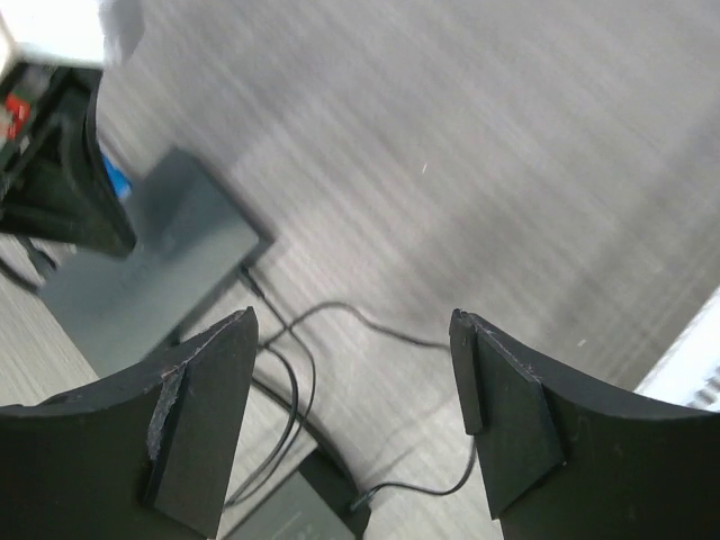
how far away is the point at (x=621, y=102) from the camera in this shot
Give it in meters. 0.280
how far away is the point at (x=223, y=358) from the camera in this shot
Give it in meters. 0.117
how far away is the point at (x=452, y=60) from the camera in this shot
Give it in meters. 0.303
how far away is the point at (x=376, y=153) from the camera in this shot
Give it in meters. 0.313
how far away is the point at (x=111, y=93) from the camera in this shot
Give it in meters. 0.360
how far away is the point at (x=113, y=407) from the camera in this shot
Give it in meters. 0.067
